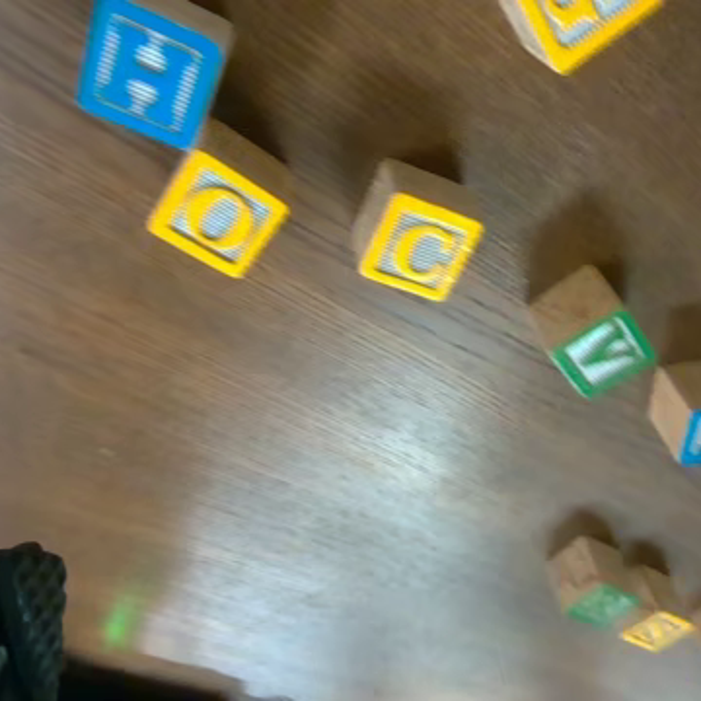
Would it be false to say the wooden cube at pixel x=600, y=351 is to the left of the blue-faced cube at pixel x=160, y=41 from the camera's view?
yes

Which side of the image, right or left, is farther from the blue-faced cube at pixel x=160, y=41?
right

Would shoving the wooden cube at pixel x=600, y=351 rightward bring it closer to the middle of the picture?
no

